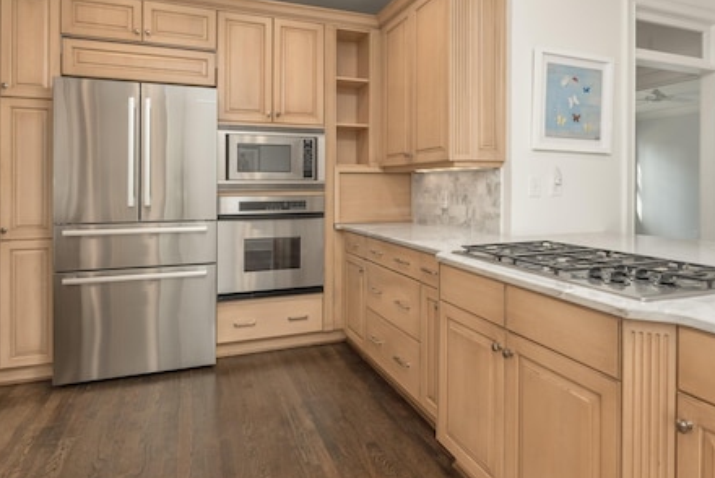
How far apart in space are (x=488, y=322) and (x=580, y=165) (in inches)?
59.8

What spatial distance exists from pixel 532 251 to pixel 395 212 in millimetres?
1920

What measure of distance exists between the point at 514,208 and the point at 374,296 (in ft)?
3.39

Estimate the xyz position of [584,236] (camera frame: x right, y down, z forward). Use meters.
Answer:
(1.29, -0.02, 2.54)

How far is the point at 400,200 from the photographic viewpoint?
12.4ft

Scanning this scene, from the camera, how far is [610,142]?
272 cm

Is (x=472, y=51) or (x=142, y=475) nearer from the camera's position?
(x=142, y=475)

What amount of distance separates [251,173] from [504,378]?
2295 millimetres

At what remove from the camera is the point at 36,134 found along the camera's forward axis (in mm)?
2855

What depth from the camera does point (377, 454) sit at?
2.18m

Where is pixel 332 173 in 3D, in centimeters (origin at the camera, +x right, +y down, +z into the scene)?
(-19, -52, 351)

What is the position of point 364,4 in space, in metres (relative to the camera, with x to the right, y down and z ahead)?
(0.07, -2.04, 3.76)

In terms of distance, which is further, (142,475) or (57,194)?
(57,194)

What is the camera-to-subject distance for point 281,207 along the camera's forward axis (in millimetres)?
3364

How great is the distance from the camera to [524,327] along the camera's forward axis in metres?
1.51

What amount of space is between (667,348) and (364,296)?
2157 mm

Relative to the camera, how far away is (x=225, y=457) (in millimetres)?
2188

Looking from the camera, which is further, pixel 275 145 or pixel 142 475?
pixel 275 145

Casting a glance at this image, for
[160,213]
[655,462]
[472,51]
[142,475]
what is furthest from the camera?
[160,213]

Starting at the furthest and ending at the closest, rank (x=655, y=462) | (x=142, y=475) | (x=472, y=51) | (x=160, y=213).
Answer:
1. (x=160, y=213)
2. (x=472, y=51)
3. (x=142, y=475)
4. (x=655, y=462)

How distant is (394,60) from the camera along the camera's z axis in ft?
10.7

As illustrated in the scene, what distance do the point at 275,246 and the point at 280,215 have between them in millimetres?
230

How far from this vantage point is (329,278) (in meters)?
3.56
